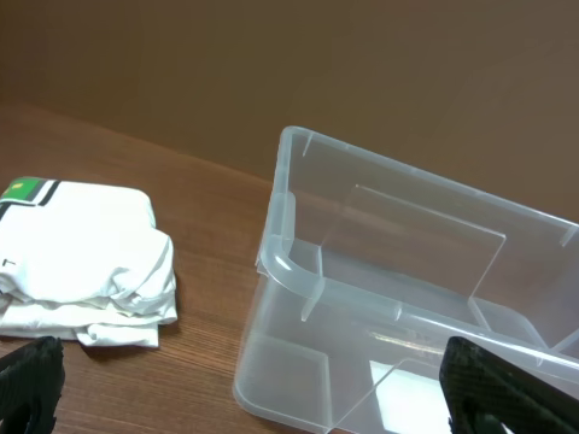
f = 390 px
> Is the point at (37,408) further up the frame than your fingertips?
No.
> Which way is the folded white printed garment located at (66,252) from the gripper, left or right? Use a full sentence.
Compared with the jaws, the folded white printed garment is off to the left.
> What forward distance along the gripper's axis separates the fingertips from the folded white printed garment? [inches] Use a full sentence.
The forward distance from the fingertips along the gripper's axis to the folded white printed garment is 7.4 inches.
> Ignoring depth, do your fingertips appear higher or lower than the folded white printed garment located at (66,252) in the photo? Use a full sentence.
In the photo, the fingertips appear lower than the folded white printed garment located at (66,252).
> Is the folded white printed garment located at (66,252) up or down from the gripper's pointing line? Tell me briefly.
Go down.
